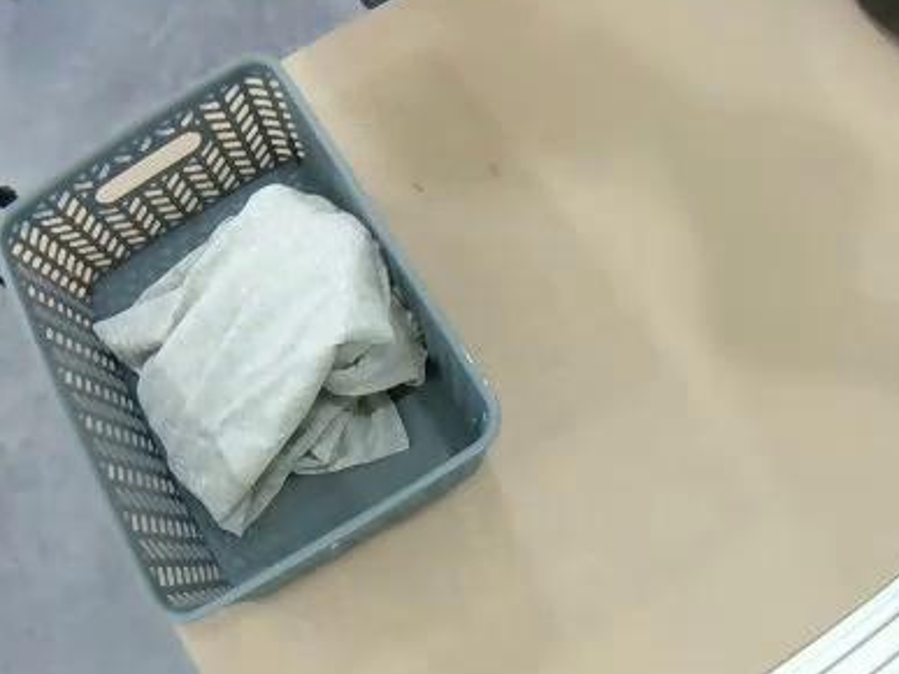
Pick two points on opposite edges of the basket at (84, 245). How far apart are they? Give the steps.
True size ≈ 22.3 cm
Edge pixels: (82, 441), (394, 242)
Size in pixels = √((394 − 82)² + (441 − 242)²) = 370 px
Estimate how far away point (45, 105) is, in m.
1.68
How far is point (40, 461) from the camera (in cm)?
155.1
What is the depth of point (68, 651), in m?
1.50
